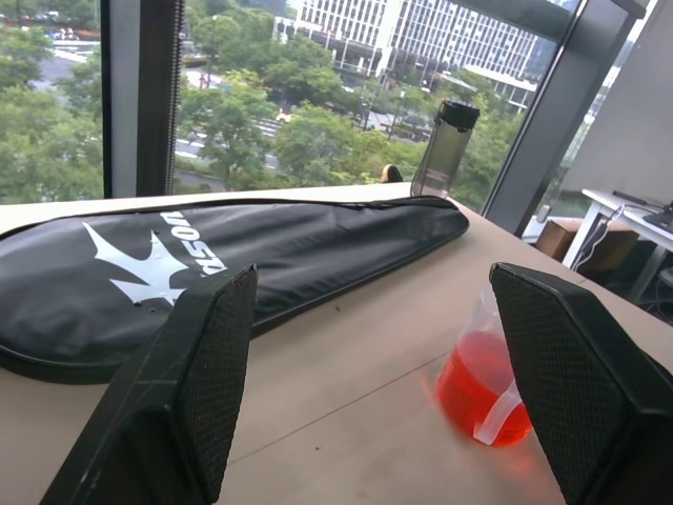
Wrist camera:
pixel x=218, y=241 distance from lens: 37.0 centimetres
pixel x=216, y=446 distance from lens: 7.1 centimetres
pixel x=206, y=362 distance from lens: 6.7 centimetres
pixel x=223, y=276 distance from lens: 9.3 centimetres
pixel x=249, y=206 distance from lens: 44.8 centimetres
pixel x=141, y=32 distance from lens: 58.7 centimetres
